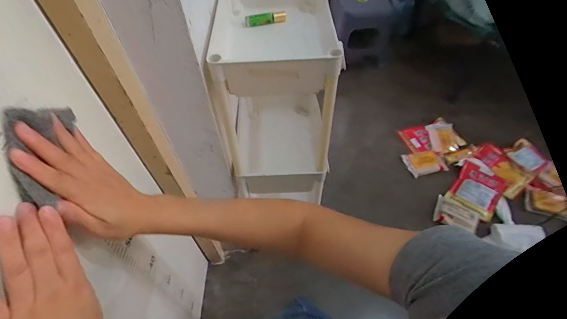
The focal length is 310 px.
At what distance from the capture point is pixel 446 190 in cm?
120.7

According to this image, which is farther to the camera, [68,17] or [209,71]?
[209,71]

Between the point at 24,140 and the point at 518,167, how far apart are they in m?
1.53

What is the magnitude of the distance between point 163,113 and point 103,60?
0.14 m

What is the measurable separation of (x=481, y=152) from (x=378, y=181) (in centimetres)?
55.8

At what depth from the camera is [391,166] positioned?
1203 millimetres

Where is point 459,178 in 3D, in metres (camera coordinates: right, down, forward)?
(0.706, 0.075, 1.229)

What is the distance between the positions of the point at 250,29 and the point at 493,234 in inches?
40.20

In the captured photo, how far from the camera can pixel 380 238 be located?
1.043 feet

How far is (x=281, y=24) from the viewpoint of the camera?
2.059 ft

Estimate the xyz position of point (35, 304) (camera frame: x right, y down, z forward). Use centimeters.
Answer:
(-20.5, 12.0, 25.4)

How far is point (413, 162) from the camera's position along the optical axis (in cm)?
123.7

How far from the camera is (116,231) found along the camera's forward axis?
13.10 inches

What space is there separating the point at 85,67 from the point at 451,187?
4.139 ft

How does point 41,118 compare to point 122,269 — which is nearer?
point 41,118

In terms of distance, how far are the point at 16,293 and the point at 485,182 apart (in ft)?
4.56

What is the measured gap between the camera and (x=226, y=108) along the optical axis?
508 millimetres

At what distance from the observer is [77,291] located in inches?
10.98

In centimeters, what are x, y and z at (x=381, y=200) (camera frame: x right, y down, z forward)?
(37.0, 15.5, 115.8)

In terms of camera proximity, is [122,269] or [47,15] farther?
[122,269]

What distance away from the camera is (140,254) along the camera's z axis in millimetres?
524

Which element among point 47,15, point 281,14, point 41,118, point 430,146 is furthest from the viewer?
point 430,146

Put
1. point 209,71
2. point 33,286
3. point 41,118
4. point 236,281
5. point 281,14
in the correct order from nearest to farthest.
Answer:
point 33,286
point 41,118
point 209,71
point 281,14
point 236,281
